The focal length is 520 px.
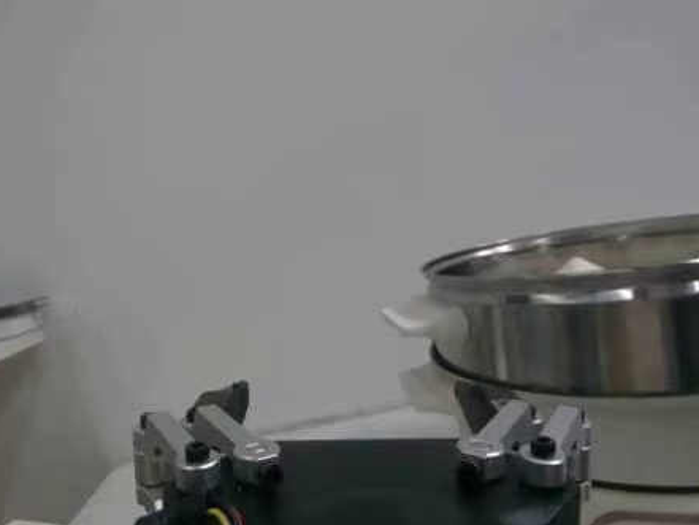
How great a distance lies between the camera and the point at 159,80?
26.09 inches

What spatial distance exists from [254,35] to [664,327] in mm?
588

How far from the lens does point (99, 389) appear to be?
687 mm

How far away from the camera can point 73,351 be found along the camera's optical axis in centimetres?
67.9

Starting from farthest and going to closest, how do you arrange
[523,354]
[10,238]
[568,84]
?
[568,84] > [10,238] > [523,354]

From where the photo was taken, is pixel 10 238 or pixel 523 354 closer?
pixel 523 354

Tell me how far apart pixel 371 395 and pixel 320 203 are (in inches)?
10.81

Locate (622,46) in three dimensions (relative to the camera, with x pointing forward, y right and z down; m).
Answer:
(0.721, 0.369, -0.292)

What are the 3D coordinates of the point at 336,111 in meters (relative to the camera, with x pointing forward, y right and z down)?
(0.689, -0.018, -0.198)

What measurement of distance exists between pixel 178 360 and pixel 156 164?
264 millimetres

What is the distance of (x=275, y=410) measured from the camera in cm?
71.6

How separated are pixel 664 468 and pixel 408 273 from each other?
0.450m

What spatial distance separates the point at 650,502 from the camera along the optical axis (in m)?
0.293

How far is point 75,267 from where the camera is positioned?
67.0 cm

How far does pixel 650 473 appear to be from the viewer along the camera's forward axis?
0.953 ft

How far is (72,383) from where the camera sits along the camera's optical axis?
68.3cm

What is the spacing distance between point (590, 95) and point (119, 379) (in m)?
0.747

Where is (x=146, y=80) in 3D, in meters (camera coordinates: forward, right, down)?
(0.661, -0.263, -0.235)

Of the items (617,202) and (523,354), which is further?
(617,202)

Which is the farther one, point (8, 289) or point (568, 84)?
point (568, 84)

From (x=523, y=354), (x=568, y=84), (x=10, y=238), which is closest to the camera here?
(x=523, y=354)

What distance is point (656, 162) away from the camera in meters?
0.740

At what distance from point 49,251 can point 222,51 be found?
1.133ft
